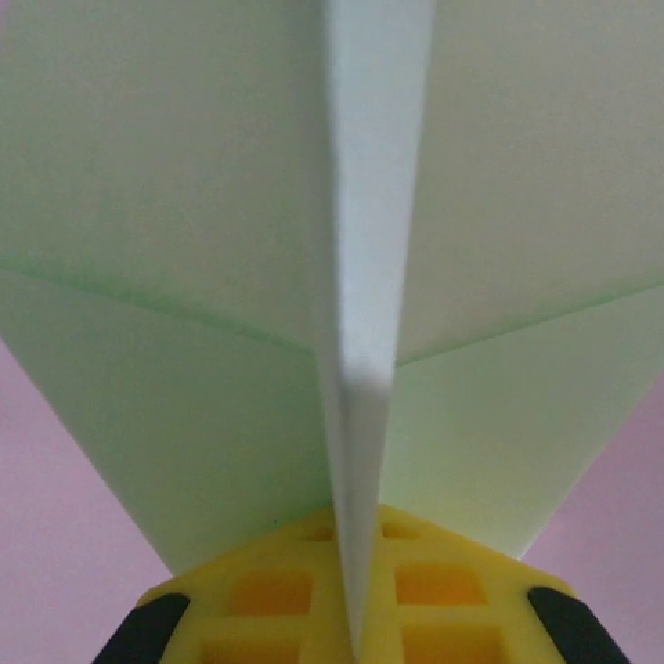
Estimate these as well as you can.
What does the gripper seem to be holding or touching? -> a pale green folded sheet
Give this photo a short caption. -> Folded pale green sheet above a yellow gripper
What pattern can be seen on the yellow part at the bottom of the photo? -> It has rows of roughly rectangular openings on both sides.
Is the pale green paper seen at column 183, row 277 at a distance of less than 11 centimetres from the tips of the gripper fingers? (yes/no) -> yes
